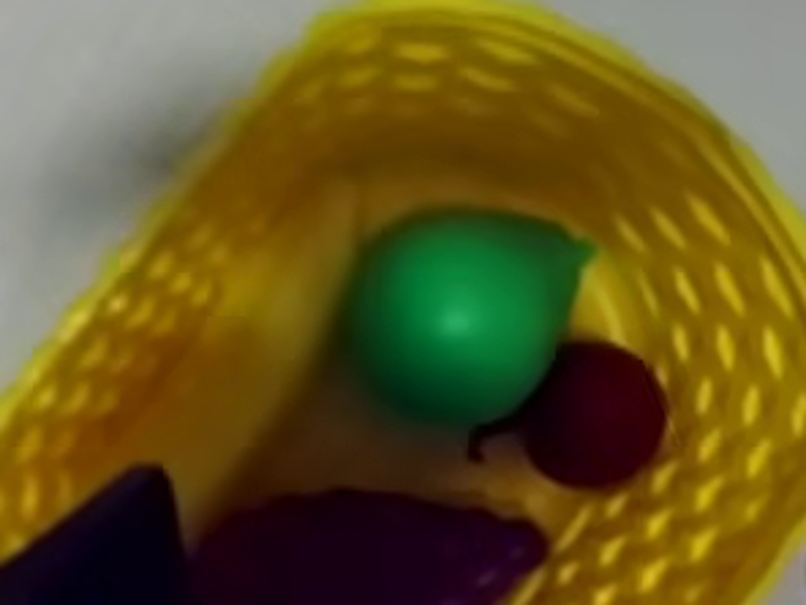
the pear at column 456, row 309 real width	59 mm
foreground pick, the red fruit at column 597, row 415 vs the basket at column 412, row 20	the basket
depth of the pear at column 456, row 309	278 mm
